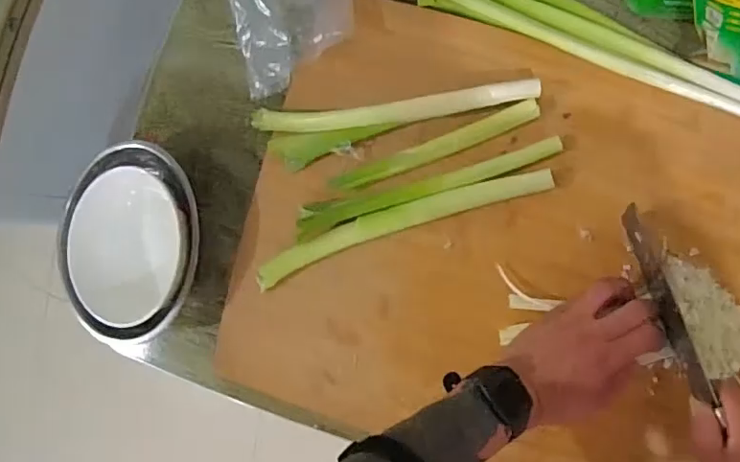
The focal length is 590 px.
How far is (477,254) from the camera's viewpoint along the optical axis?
52.8cm

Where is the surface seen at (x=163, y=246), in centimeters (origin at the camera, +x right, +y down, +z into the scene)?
(-23.2, 0.9, 62.9)

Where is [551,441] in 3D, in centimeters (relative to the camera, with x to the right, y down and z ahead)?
(16.1, 19.4, 50.0)

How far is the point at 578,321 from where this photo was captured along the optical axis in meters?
0.455

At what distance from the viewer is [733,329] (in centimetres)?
45.0

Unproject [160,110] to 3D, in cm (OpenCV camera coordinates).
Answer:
(-25.7, -14.4, 66.4)

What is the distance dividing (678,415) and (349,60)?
0.466 m

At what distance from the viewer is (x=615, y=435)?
0.481 metres

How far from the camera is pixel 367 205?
55.2 centimetres

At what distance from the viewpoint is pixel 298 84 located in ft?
1.911

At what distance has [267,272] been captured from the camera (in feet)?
1.890

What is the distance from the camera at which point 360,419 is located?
1.810 feet

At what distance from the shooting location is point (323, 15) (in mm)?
586
